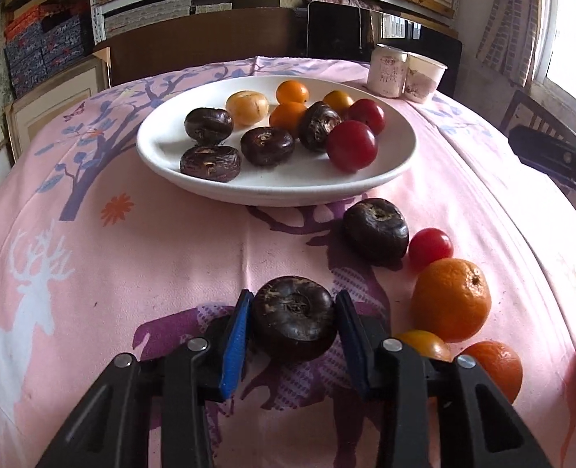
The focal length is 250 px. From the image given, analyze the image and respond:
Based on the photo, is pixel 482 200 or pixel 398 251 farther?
pixel 482 200

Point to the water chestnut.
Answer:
[292, 317]

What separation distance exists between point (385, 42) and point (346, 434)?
109.65 inches

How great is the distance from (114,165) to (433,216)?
0.30 meters

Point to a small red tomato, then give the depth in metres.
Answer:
(429,247), 0.132 metres

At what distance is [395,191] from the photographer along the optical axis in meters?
0.20

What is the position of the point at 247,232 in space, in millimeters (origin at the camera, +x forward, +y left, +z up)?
(160, 26, 1)

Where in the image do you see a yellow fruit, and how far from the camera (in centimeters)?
[427, 344], 8.5 centimeters

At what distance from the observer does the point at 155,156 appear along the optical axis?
0.16 meters

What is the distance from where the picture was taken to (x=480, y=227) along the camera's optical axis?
0.17 metres

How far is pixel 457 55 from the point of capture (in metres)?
0.93

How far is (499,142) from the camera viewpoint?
288mm

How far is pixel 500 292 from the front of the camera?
0.437 ft

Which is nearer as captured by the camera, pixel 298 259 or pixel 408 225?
pixel 298 259

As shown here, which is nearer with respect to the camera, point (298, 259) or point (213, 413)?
point (213, 413)

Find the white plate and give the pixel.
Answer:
[165,158]

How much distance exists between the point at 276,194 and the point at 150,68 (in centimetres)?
111.0

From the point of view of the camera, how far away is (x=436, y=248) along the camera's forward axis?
0.425 ft

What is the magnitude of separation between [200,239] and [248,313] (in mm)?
68

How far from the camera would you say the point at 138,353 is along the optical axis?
105mm

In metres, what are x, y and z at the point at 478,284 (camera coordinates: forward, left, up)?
(0.095, -0.092, -0.024)
